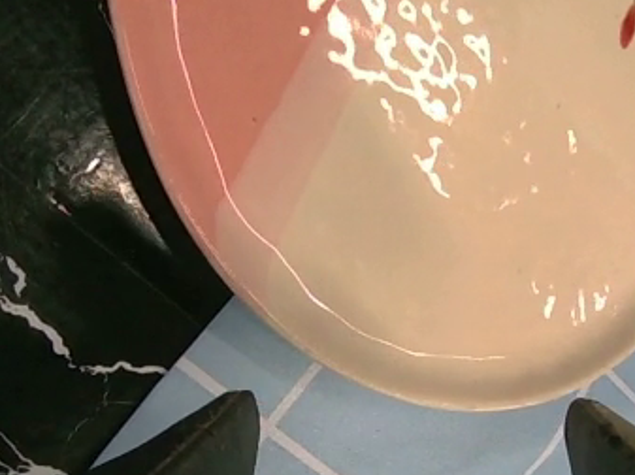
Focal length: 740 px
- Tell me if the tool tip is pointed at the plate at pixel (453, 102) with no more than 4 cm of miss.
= yes
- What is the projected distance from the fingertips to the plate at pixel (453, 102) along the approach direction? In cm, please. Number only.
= 8.1
